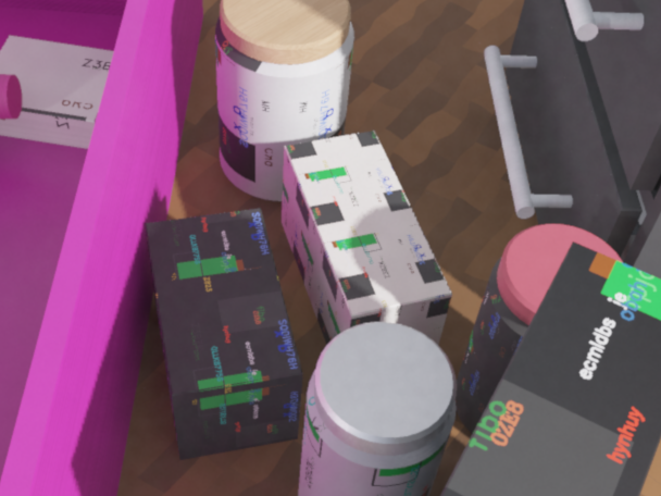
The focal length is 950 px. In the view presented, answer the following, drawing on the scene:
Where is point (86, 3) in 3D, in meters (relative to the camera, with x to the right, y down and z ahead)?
(-0.199, -0.199, 0.783)

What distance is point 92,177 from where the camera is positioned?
0.448m

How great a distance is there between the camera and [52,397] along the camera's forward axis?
1.222ft

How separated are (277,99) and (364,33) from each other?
9.17 inches

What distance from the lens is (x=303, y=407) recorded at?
570 millimetres

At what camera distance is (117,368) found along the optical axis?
0.508m

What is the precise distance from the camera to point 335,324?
56.5 cm

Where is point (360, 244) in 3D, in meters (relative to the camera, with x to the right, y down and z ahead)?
(0.018, -0.002, 0.557)

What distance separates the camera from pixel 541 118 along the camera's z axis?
0.657m

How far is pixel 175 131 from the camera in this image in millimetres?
676

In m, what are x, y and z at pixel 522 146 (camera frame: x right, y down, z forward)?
(0.142, -0.075, 0.705)

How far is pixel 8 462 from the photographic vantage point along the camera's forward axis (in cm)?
35.3

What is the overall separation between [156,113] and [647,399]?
1.172ft

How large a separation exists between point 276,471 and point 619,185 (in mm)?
250

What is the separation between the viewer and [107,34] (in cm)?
77.5

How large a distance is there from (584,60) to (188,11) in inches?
11.56
